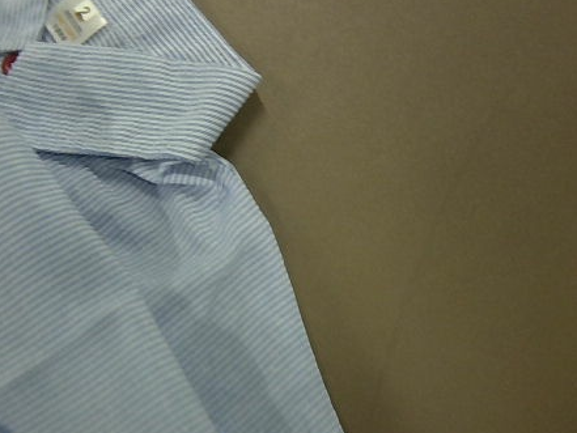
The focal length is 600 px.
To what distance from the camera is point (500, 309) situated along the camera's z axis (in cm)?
23.6

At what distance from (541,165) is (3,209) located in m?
0.21

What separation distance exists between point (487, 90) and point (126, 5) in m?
0.16

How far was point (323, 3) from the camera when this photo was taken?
0.901 ft

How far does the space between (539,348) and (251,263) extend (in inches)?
4.50

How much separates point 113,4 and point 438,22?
146 mm

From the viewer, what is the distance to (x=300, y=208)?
0.822ft

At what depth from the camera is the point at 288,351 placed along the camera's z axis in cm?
23.1

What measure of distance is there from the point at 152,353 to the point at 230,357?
0.137 ft

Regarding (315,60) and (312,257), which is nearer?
(312,257)

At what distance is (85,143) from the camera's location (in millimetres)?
253

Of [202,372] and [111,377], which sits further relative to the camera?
[202,372]

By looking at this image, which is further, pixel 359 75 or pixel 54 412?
pixel 359 75

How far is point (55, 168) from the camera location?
254 millimetres

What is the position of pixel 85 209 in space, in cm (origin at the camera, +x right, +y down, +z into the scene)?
(-8.3, -0.3, 24.6)

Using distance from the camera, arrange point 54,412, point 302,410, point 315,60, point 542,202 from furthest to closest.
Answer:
point 315,60, point 542,202, point 302,410, point 54,412

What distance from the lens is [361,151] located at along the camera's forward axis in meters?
0.26

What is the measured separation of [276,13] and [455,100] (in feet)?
0.29

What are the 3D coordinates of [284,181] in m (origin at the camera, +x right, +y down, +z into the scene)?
(-0.002, -0.015, 0.254)

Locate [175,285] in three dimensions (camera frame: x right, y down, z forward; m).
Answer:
(-0.045, 0.028, 0.240)

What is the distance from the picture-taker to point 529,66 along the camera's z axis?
10.34 inches

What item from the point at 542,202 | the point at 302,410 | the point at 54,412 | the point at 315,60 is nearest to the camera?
the point at 54,412

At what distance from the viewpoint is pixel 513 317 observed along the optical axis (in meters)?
0.23
